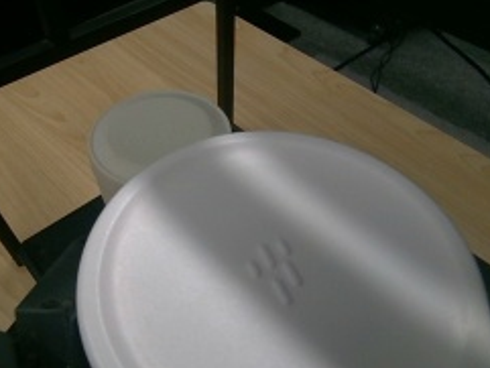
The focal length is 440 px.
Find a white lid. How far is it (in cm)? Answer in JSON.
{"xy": [291, 344], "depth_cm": 6.5}
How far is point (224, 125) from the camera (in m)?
0.175
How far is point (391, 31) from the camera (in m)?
1.598
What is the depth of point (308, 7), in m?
1.807
